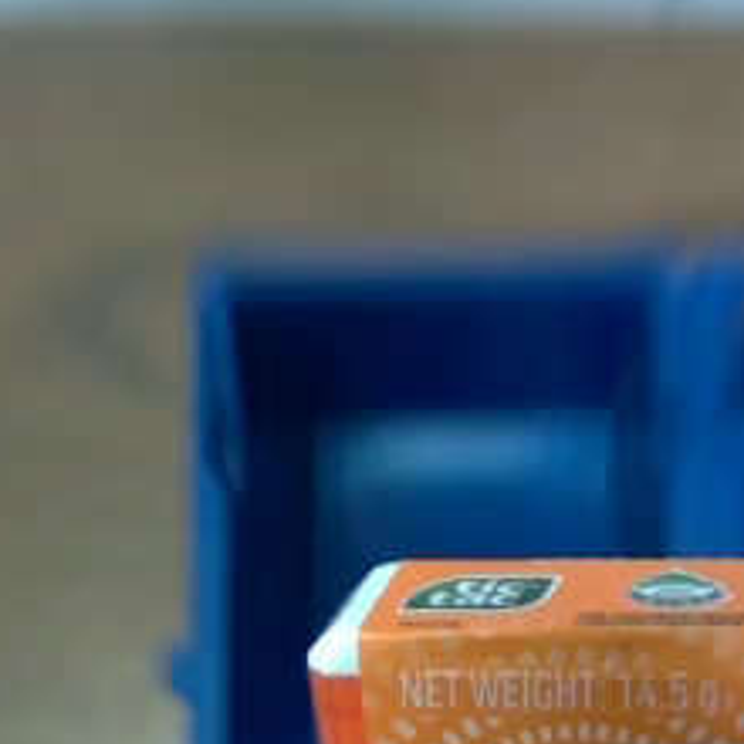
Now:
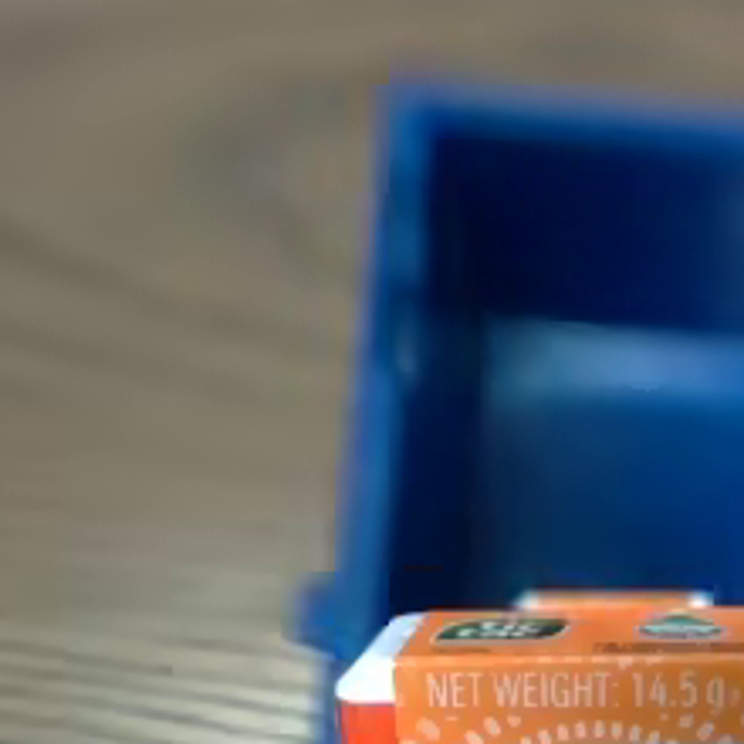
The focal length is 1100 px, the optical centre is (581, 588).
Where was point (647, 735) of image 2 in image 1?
moved
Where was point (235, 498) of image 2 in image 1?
[109, 599]
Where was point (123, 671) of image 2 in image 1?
out of view
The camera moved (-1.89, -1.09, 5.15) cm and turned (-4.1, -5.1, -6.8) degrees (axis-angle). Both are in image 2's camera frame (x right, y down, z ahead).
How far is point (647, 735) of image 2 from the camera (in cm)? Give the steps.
Same point in image 1: it moved, so can't triangulate
Depth ~ 7.2 cm
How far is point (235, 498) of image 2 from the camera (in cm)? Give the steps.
Same point in image 1: (109, 599)
Lens distortion: small
Without the rotation = (109, 599) rotated by (4.1, 5.1, 6.8) degrees = (226, 473)
Parallax in y = 473 - 498 = -25 px
Pixels from centre = 473 - 588 = -115 px
Depth = (focal length * move down - pixels from centre * move ahead) / parallax = (1100 * (-1.09) - (-115) * 5.15) / (-25) = (-1199 - (-592.25)) / (-25) = -606.75 / (-25) = 24.3 cm
